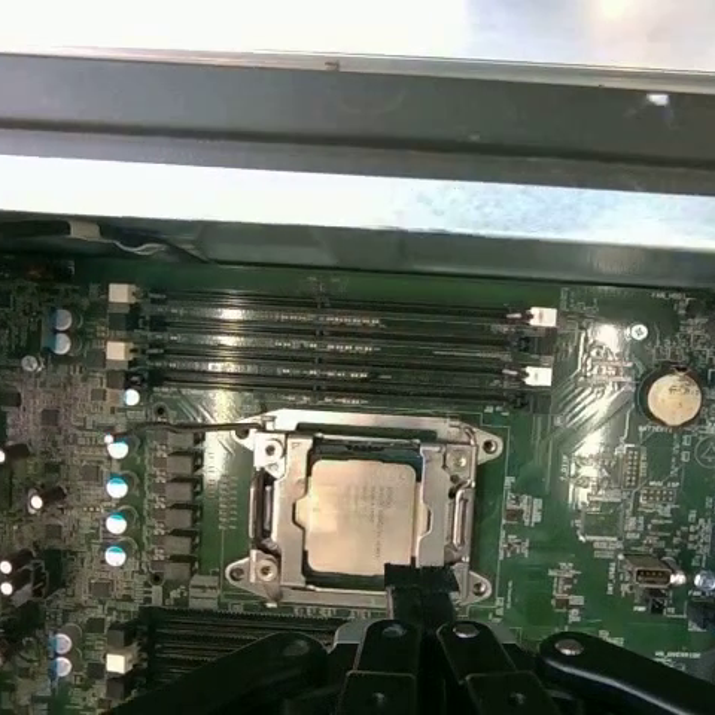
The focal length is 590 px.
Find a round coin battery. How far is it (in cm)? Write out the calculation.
Pixel: (671, 396)
Edges: (639, 386), (702, 404)
Apparent size = √((702 − 639)² + (404 − 386)²) = 66 px
Physical size ≈ 2.4 cm
Depth = focal length × physical size / apparent size = 590 × 2.4 / 66 = 21.5 cm
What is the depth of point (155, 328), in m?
0.219
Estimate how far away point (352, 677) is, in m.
0.095
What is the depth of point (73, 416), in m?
0.227
